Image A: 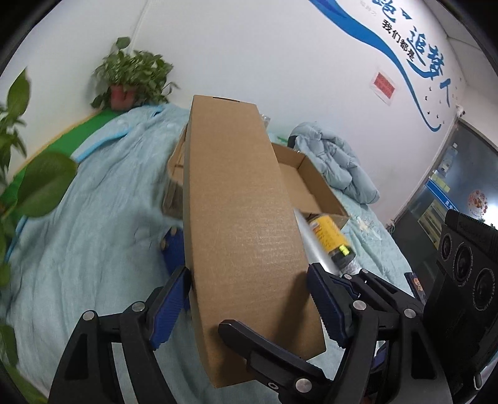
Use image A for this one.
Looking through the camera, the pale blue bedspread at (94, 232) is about 262 millimeters away.
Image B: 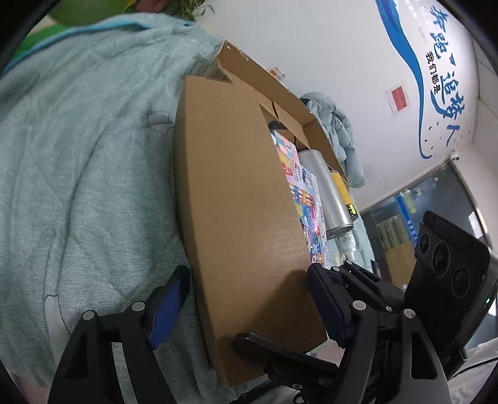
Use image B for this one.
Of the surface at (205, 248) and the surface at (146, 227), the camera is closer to the surface at (205, 248).
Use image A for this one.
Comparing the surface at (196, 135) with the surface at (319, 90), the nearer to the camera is the surface at (196, 135).
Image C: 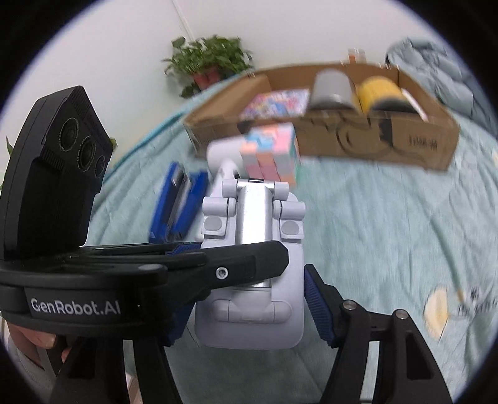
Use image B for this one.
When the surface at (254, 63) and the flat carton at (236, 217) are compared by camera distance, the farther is the surface at (254, 63).
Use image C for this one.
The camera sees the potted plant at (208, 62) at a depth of 695 millimeters.
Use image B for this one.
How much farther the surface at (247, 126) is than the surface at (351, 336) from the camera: 108 millimeters.
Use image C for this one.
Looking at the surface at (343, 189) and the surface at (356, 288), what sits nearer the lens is the surface at (356, 288).
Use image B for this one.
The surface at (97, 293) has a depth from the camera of 92 millimeters.
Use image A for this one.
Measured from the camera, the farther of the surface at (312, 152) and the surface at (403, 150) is the surface at (403, 150).
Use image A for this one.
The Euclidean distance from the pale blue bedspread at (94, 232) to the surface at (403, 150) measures 2341 millimeters.
